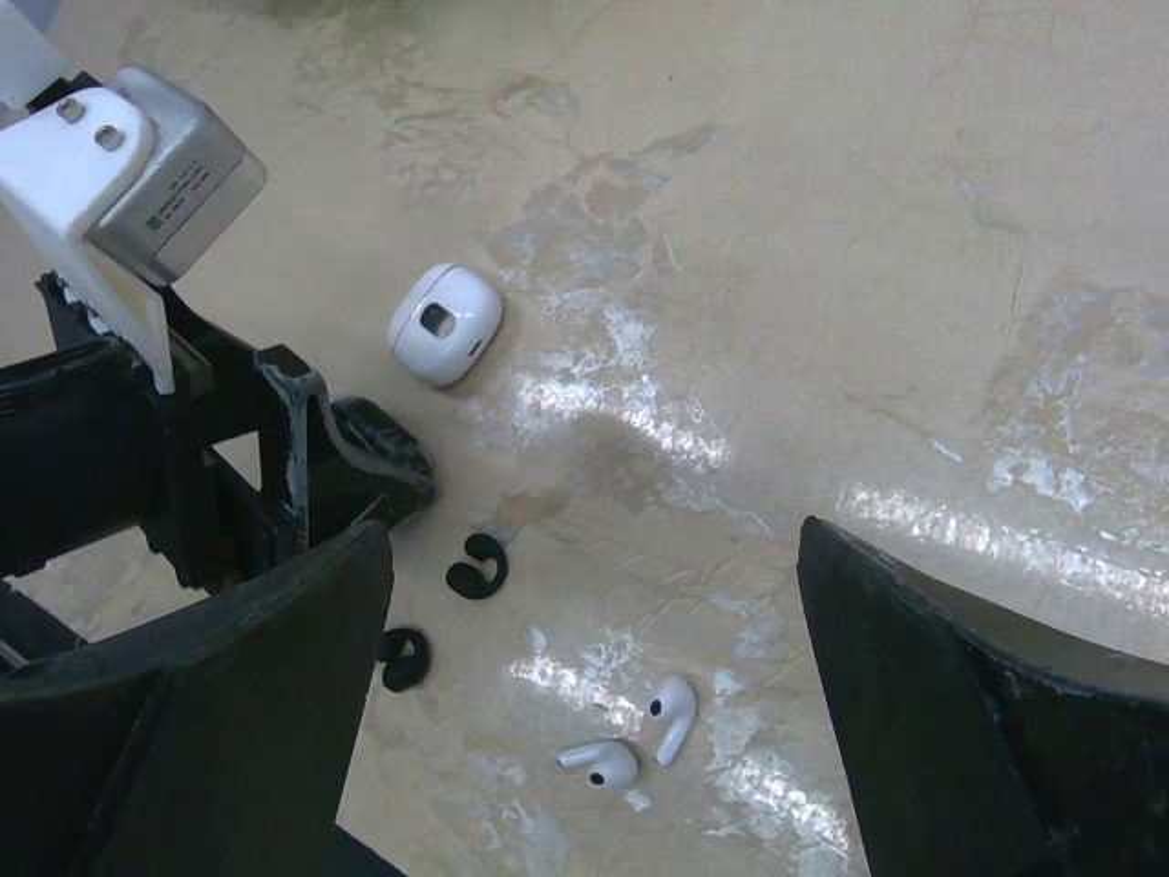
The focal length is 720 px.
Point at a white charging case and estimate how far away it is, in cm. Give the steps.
Position in the image: (444, 324)
Endpoints: (410, 372), (479, 275)
Apparent span = √((479 - 410)² + (372 - 275)²) = 119 px
True span ≈ 5.2 cm
Distance = focal length · true span / apparent span = 720 · 5.2 / 119 = 31.5 cm
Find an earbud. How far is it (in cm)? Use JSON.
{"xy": [610, 762], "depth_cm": 25.4}
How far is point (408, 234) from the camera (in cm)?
36.3
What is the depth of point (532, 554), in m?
0.297
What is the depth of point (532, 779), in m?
0.276
